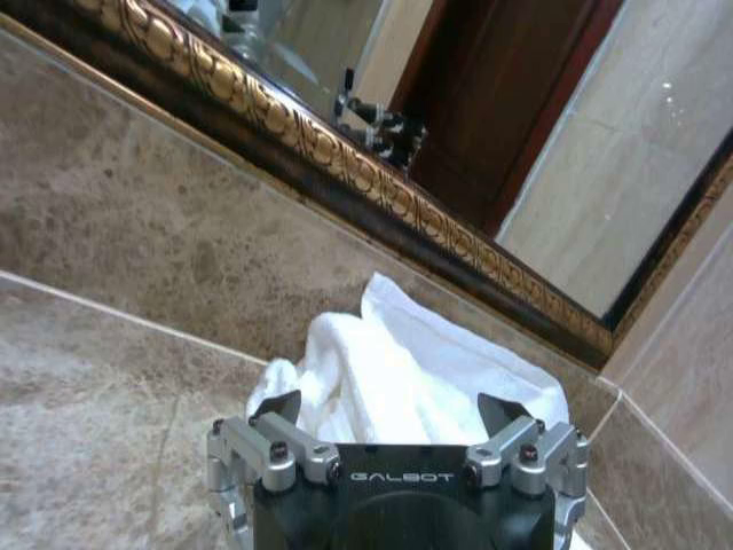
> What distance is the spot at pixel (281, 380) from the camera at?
roughly 278 millimeters
